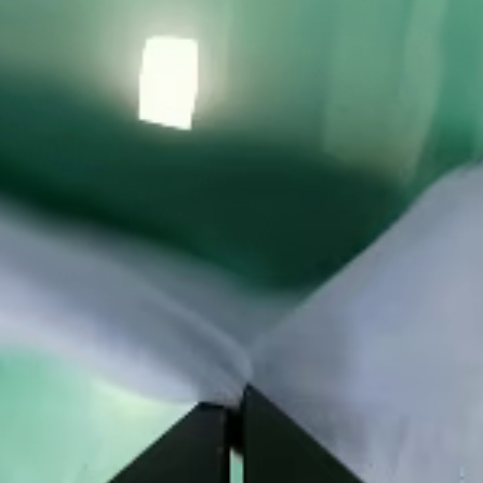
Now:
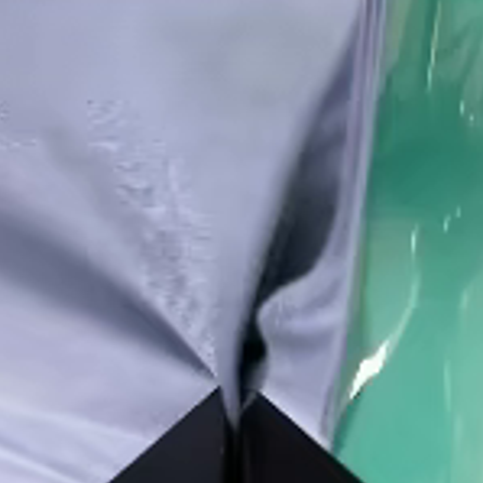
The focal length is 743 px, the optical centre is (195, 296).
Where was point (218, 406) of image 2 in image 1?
on the gripper
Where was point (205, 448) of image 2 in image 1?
on the gripper
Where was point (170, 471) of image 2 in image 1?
on the gripper
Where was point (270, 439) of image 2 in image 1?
on the gripper
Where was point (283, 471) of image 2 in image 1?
on the gripper
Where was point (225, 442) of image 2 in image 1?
on the gripper
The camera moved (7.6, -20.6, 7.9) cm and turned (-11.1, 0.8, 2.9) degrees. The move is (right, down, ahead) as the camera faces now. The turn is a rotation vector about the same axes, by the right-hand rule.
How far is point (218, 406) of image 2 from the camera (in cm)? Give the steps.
Match in image 1: it moves with the camera, so can't triangulate
Estimated depth ≈ 15.4 cm
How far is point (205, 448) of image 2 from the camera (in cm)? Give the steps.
Match in image 1: it moves with the camera, so can't triangulate
Estimated depth ≈ 13.1 cm
